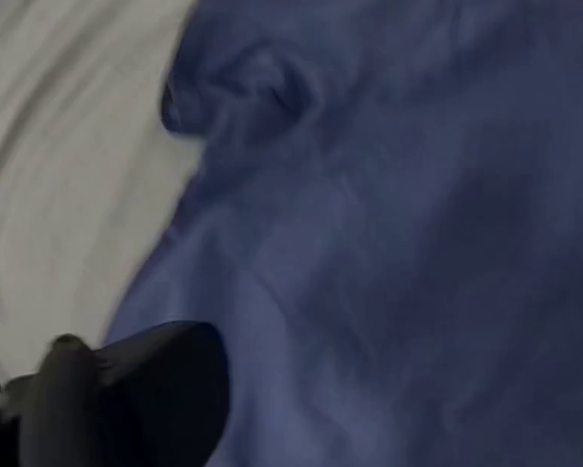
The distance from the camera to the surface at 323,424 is 18 cm.
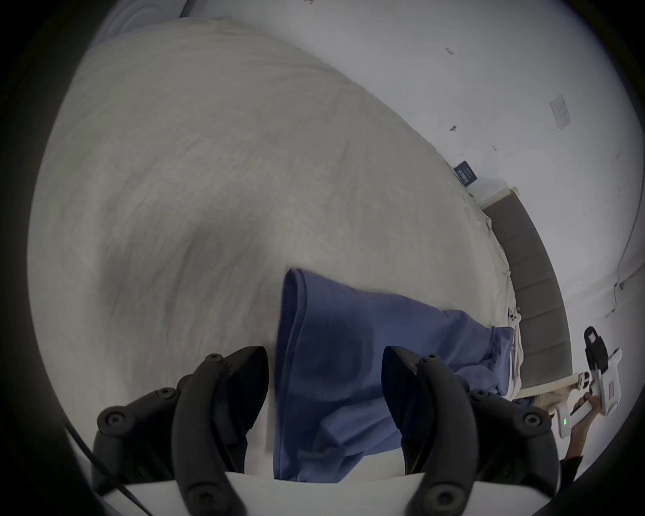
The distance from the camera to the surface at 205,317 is 10 cm.
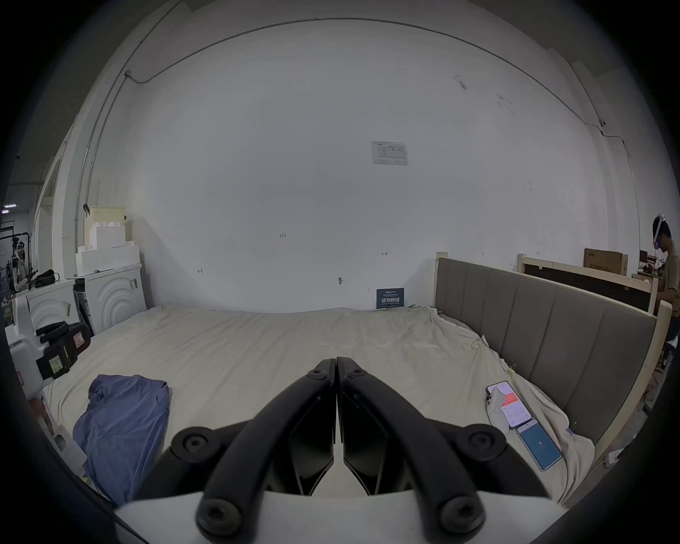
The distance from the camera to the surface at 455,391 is 43 cm.
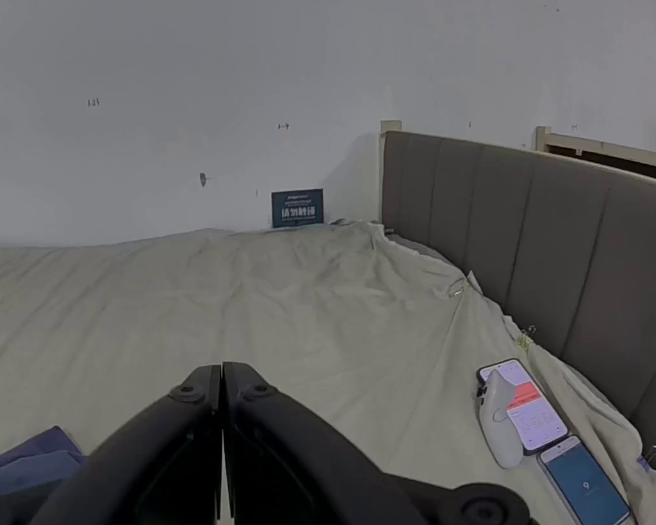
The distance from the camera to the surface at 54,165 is 92 cm.
